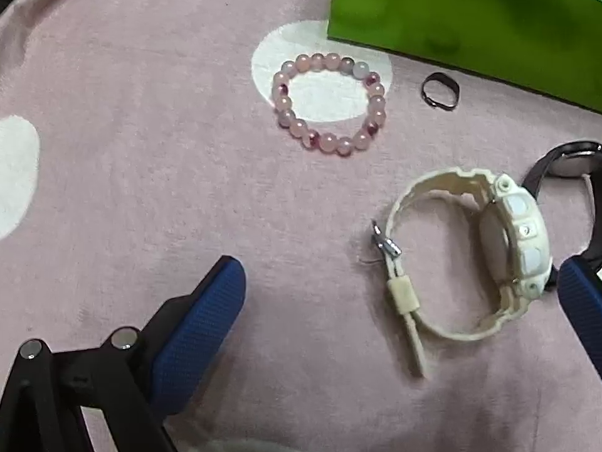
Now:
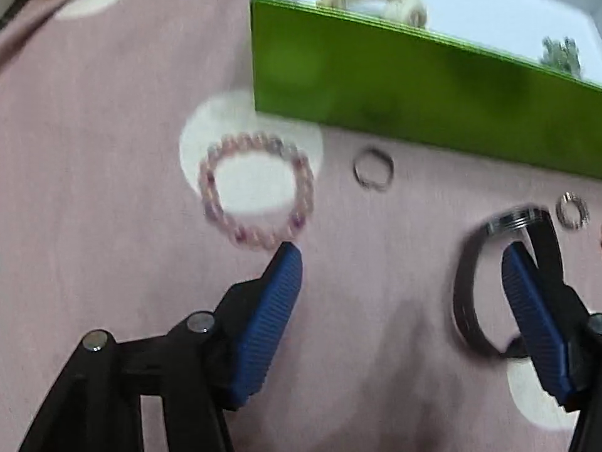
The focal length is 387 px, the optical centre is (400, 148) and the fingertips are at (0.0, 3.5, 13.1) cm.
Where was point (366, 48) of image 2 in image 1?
out of view
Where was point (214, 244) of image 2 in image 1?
[285, 148]
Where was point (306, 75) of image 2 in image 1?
[376, 5]
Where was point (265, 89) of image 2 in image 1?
[337, 16]
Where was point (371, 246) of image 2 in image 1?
[440, 157]
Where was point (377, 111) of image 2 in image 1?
[441, 43]
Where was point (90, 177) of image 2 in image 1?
[156, 89]
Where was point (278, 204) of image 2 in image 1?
[350, 116]
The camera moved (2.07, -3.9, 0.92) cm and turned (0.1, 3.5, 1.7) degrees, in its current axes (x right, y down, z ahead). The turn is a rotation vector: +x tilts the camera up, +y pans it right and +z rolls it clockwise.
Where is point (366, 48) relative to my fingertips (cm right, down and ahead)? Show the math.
Same point in image 1: out of view, so can't triangulate
Depth by eye: about 14.6 cm
Right of the camera = (x - centre x) * depth / focal length = (366 - 400) * 14.6 / 387 = -1.3 cm
Down from the camera = (y - centre y) * depth / focal length = (48 - 148) * 14.6 / 387 = -3.8 cm
From the fingertips = (right, down, depth) - fingertips = (-1.3, -3.8, 14.6) - (0.0, 3.5, 13.1) = (-1.3, -7.3, 1.5) cm
Between the fingers? no
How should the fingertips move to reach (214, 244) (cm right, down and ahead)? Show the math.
Same point in image 1: (285, 148)
Lens distortion: too large to triangulate
Depth by eye: about 14.7 cm
Right of the camera: about -7.9 cm
Down from the camera: about 4.1 cm
From the fingertips = (right, down, depth) - fingertips = (-7.9, 4.1, 14.7) - (0.0, 3.5, 13.1) = (-7.9, 0.6, 1.6) cm
Between the fingers? no
